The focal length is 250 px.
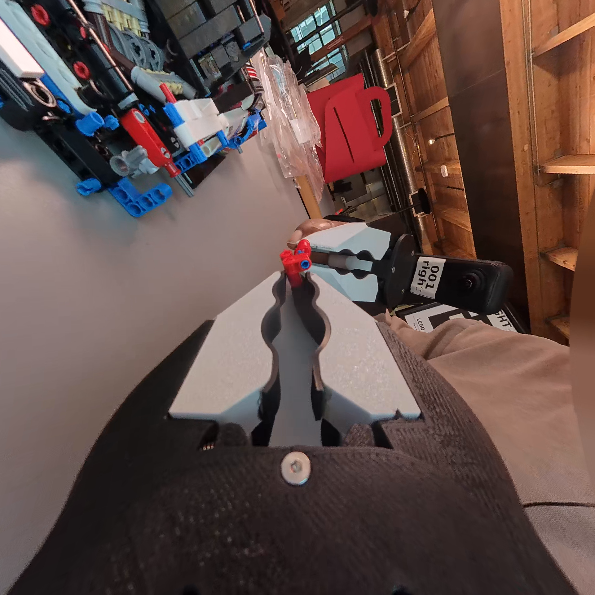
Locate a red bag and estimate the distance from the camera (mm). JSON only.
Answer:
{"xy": [347, 128], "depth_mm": 870}

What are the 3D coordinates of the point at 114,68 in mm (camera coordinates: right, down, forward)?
(-73, -91, 99)

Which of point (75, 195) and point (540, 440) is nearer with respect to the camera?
point (75, 195)

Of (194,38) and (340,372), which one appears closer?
(340,372)

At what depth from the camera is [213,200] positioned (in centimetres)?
21.3

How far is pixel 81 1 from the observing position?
0.105 metres

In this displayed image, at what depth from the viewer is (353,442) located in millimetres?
58

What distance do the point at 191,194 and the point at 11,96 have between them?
8.1cm

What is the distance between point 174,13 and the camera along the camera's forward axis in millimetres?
126

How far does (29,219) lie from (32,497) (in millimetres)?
85

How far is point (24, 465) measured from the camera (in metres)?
0.067

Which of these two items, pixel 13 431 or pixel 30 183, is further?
pixel 30 183

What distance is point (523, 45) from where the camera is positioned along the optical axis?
2.688 meters

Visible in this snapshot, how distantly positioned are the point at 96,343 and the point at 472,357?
39.9cm

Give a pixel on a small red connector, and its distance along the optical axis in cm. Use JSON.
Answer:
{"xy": [293, 262], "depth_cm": 14.7}

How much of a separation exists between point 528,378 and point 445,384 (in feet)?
1.049

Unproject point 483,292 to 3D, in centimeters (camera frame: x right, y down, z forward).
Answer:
(15.2, -0.4, 20.3)

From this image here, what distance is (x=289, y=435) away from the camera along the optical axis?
0.656ft

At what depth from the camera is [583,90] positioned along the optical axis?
2616 mm
